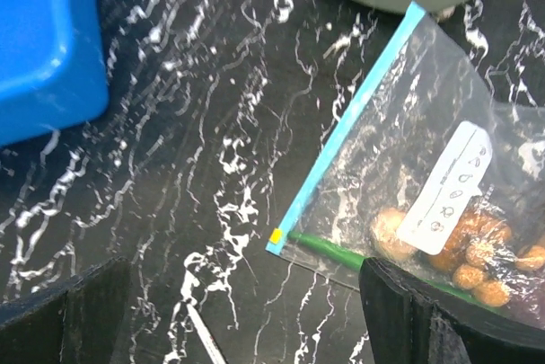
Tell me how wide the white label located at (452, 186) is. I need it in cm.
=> 3.7
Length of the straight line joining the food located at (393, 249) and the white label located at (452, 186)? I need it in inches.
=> 2.8
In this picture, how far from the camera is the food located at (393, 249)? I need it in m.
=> 0.346
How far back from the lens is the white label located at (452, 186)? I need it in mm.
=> 325
